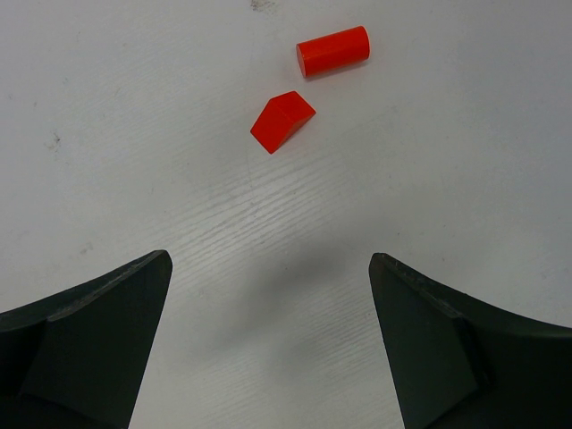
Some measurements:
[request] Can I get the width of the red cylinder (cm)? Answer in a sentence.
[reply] It measures about 2.3 cm.
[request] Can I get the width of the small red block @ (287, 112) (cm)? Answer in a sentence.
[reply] It measures about 2.8 cm.
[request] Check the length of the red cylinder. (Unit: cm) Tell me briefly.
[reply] Estimated 5.2 cm.
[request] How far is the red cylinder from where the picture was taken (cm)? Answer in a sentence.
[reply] It's about 25.0 cm away.
